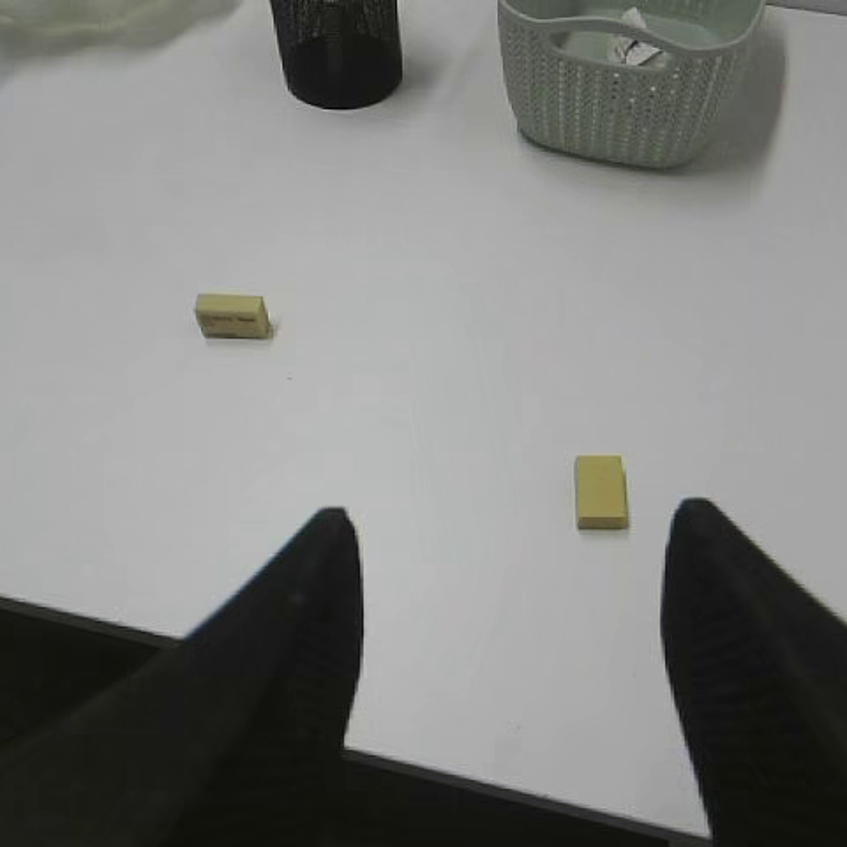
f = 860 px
**Which side should I shove the eraser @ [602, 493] from, left or right, so it slides out of the frame across the more distant side edge?**
Right

**If someone wants to set a spoon beside the eraser on the same side as the gripper, which side, left or right, in the camera's view should they use?**
Left

